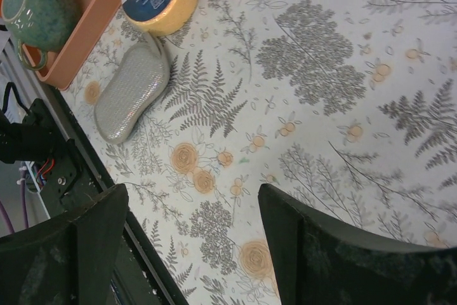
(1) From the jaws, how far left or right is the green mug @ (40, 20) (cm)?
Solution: Left: 22.7 cm.
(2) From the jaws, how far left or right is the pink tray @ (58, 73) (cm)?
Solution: Left: 23.1 cm.
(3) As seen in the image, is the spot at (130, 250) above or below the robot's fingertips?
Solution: Below.
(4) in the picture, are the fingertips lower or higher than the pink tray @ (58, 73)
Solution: Lower.
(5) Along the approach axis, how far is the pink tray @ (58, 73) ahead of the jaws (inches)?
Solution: 12.7 in.
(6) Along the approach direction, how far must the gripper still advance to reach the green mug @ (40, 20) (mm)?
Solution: 329 mm.
